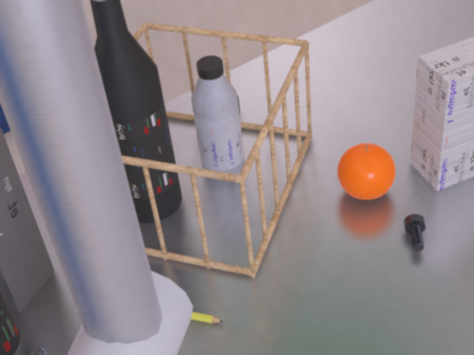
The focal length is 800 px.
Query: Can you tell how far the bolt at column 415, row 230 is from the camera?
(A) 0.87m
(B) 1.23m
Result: (A)
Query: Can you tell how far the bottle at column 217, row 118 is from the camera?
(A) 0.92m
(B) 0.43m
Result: (A)
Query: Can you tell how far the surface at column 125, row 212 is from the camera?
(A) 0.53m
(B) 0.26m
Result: (A)
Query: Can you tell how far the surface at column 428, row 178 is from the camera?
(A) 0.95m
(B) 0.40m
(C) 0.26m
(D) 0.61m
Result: (A)
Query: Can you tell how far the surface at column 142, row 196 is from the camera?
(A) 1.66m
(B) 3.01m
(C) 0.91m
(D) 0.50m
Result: (C)
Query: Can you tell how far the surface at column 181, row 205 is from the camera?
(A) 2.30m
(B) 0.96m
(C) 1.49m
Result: (B)
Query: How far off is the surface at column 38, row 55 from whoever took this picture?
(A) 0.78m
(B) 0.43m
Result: (B)
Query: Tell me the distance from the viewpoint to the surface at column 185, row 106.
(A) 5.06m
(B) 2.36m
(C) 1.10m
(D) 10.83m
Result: (C)
